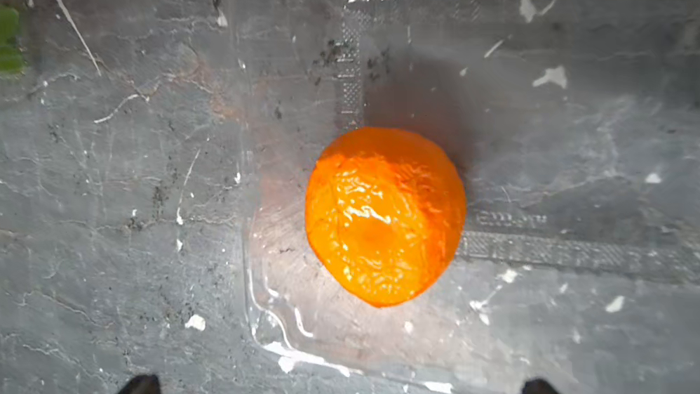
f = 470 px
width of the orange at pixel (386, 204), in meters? 0.055 m
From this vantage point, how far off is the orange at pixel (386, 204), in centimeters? 15.1 cm
